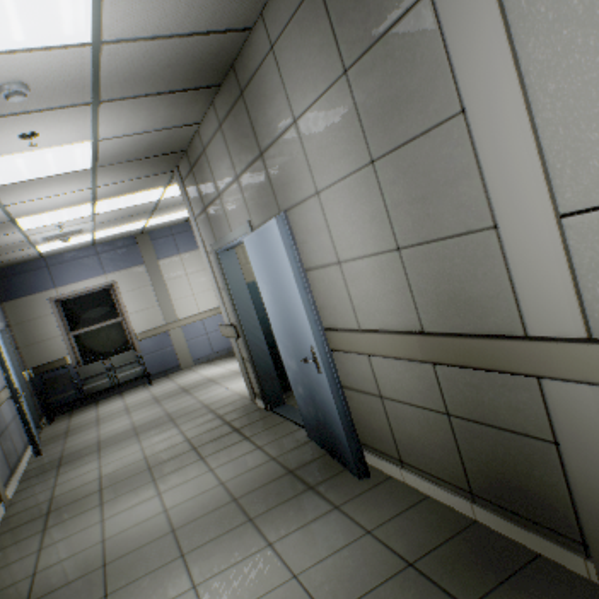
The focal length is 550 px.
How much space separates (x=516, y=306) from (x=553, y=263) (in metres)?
0.34

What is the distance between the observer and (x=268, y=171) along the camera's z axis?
437 cm

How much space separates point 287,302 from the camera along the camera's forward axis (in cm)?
438

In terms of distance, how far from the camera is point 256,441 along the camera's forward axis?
235 inches

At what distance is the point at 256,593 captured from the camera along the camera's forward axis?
3186 mm

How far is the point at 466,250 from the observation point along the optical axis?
2385mm

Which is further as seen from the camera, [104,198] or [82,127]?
[104,198]

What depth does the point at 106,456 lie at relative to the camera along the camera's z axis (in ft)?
24.8

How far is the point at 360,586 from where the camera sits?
2.88 m

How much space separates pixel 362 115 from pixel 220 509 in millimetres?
3278

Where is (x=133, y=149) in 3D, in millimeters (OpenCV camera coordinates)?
(-1660, -1559, 5942)

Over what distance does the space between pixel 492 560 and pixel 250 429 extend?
4139mm

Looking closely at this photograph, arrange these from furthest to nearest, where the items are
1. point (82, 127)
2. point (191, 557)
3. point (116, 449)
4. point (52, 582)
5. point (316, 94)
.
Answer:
point (116, 449), point (82, 127), point (52, 582), point (191, 557), point (316, 94)

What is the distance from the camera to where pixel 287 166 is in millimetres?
3987

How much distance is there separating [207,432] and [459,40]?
591cm

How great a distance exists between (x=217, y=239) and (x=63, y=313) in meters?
7.47

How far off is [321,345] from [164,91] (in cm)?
238

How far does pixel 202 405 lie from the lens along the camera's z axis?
8708 millimetres

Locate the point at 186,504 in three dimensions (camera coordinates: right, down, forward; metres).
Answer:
(-0.92, 1.75, 4.90)

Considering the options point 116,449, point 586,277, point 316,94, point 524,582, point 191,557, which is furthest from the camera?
point 116,449

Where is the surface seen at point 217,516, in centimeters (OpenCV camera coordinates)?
(-60, 169, 442)

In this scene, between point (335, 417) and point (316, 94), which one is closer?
point (316, 94)

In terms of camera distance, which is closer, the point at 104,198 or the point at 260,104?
the point at 260,104
